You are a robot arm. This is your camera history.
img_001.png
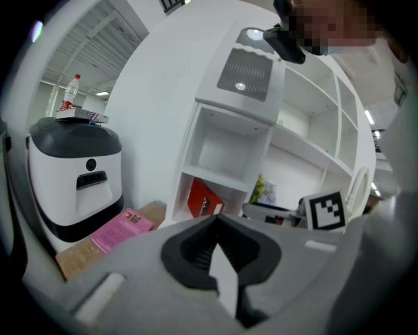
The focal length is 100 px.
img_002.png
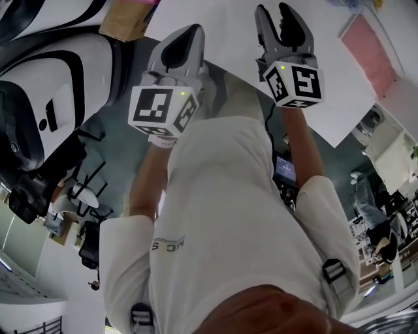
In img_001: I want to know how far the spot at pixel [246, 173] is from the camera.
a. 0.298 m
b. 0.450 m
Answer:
b
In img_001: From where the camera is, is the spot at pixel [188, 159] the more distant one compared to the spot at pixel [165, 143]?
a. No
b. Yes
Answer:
a
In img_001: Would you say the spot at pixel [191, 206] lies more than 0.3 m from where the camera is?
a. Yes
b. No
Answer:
a
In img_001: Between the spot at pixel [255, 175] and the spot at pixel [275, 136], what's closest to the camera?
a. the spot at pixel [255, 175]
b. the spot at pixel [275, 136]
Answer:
a
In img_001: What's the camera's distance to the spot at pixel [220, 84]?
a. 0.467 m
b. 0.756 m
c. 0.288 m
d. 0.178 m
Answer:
c
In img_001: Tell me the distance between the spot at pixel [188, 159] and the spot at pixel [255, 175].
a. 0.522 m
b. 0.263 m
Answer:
b
